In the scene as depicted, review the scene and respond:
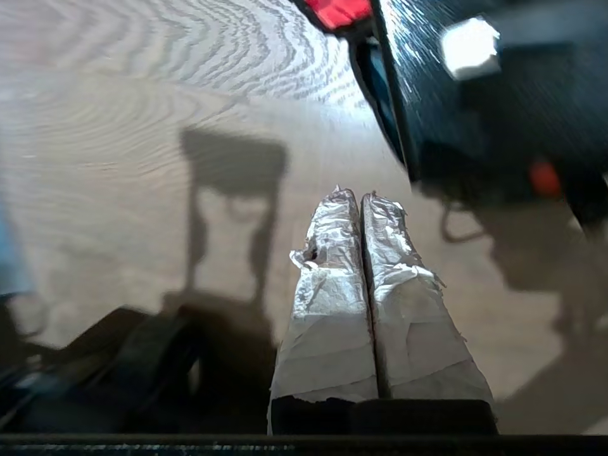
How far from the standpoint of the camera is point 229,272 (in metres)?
0.555

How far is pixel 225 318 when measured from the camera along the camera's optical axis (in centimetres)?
58.6

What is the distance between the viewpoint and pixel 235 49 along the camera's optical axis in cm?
44.0

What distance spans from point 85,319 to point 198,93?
44.1cm

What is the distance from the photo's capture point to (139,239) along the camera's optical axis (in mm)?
586

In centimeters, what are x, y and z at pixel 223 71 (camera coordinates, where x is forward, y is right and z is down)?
(45.3, -8.8, -17.3)

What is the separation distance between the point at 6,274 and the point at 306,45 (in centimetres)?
59.9

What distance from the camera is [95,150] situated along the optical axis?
554 millimetres

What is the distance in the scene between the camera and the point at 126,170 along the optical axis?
1.802 ft

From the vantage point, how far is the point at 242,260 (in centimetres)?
54.0

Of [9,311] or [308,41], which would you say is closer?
[308,41]

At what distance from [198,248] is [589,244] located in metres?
0.460

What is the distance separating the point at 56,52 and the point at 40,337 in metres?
0.488

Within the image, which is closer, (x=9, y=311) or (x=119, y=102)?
(x=119, y=102)

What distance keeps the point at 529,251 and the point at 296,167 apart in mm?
268

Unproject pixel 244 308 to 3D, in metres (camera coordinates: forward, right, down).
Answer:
(0.568, -0.082, 0.111)

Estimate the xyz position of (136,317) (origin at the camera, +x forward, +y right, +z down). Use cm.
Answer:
(64.8, -26.2, 14.1)

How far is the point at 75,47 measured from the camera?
19.89 inches

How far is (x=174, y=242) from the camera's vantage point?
566 mm

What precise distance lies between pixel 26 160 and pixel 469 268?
62.4 cm

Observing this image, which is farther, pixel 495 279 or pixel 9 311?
pixel 9 311
